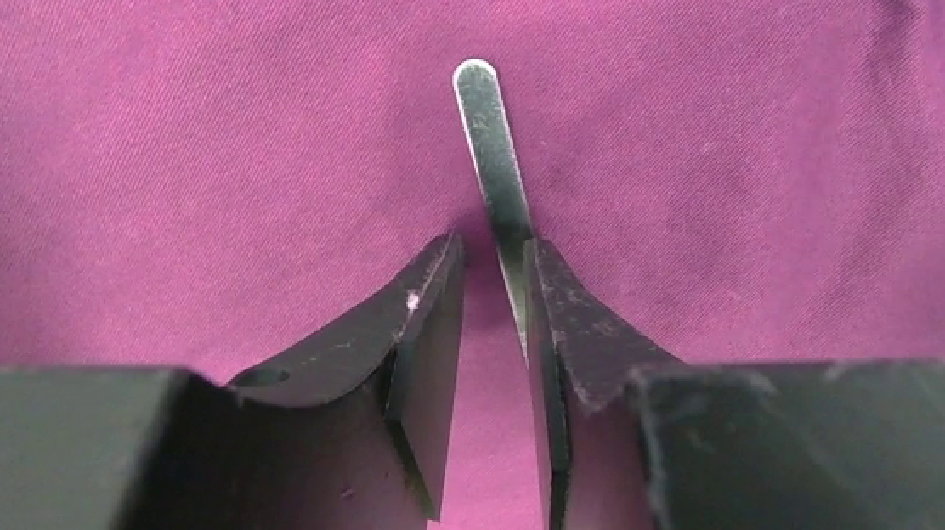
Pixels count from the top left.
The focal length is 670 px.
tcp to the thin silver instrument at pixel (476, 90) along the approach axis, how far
0.020 m.
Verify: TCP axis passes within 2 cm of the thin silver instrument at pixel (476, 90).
Nope.
